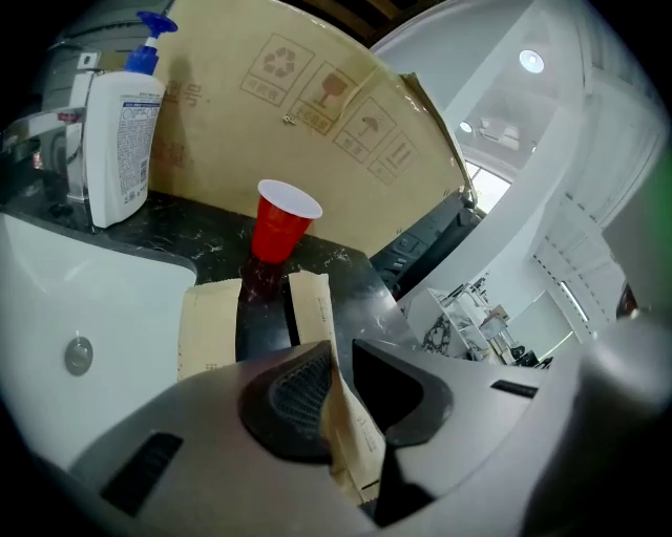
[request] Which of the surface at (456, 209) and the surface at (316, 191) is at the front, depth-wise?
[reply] surface at (316, 191)
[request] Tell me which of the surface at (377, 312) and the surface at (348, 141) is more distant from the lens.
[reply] surface at (377, 312)
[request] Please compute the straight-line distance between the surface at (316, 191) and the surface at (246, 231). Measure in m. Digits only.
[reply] 0.113
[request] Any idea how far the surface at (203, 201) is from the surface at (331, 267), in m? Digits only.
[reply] 0.214
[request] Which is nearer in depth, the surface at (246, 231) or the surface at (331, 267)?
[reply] surface at (246, 231)
